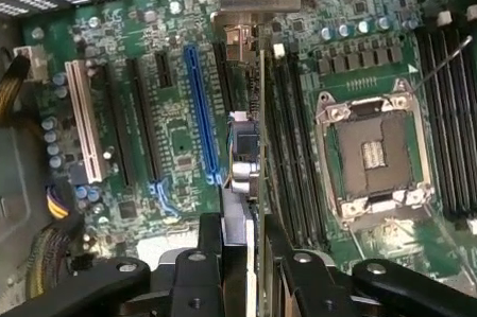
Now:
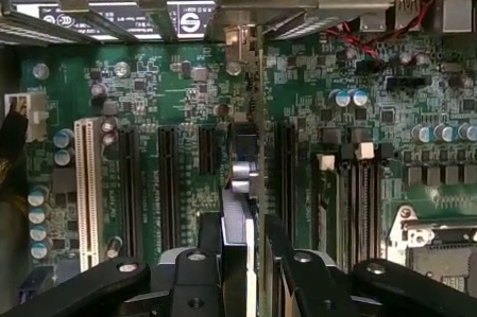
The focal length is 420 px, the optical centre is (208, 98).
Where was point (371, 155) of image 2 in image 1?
[282, 53]
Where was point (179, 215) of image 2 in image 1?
[152, 124]
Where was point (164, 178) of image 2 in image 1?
[136, 96]
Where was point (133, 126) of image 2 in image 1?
[108, 62]
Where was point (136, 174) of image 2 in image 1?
[116, 96]
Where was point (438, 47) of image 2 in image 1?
out of view
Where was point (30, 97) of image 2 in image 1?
[31, 48]
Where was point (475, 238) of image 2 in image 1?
[383, 109]
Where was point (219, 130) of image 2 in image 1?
[172, 57]
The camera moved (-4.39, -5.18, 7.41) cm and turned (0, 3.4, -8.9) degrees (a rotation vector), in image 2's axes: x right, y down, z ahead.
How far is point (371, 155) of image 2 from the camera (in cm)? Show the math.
Match in image 1: (282, 53)
Lens distortion: small
With the camera's turn undone = (282, 53) rotated by (0, -3.4, 8.9) degrees = (263, 63)
Parallax in x = 263 − 371 = -108 px
Pixels from centre = 263 − 208 = 55 px
Depth = (focal length × move right − pixels from centre × move ahead) / parallax = (420 × (-4.39) − 55 × 7.41) / (-108) = (-1843.8 − 407.55) / (-108) = -2251.35 / (-108) = 20.8 cm
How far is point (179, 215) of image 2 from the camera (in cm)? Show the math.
Match in image 1: (152, 124)
Lens distortion: small
With the camera's turn undone = (152, 124) rotated by (0, -3.4, 8.9) degrees = (123, 113)
Parallax in y = 113 − 215 = -102 px
Pixels from centre = 113 − 98 = 15 px
Depth = (focal length × move down − pixels from centre × move ahead) / parallax = (420 × (-5.18) − 15 × 7.41) / (-102) = (-2175.6 − 111.15) / (-102) = -2286.75 / (-102) = 22.4 cm
